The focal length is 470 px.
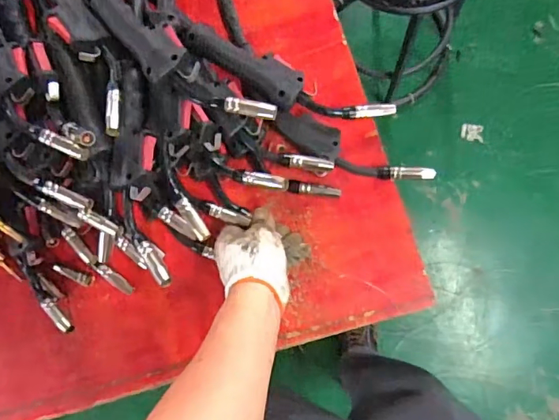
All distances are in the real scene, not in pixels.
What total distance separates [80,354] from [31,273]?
12.5cm

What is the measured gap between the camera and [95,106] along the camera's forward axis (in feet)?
1.817

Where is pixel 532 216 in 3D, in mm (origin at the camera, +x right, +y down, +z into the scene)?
(701, 19, 1307)

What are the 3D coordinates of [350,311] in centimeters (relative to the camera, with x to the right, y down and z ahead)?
(8.9, 12.7, 58.9)

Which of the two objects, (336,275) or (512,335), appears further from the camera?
(512,335)

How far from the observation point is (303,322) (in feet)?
1.950

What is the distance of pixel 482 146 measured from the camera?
133.3cm

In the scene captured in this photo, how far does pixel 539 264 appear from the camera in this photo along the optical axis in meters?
1.305

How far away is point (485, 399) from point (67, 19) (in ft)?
4.290

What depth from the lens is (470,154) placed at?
1339mm

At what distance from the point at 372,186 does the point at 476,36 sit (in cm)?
96.5

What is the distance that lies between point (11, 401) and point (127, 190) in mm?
350

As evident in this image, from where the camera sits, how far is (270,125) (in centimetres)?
60.8

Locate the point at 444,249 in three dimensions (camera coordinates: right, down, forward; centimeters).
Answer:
(46.3, 11.2, 132.1)

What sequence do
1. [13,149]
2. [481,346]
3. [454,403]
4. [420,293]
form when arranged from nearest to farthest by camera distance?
[13,149], [420,293], [454,403], [481,346]

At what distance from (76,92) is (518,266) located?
1.208 m

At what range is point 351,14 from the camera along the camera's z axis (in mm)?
1366

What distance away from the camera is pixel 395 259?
1.939 feet

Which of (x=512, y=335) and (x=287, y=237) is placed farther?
(x=512, y=335)

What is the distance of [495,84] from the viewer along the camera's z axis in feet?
4.384

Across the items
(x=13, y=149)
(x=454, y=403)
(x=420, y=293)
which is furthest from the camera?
(x=454, y=403)

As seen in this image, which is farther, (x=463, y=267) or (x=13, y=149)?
(x=463, y=267)

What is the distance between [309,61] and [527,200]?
967mm
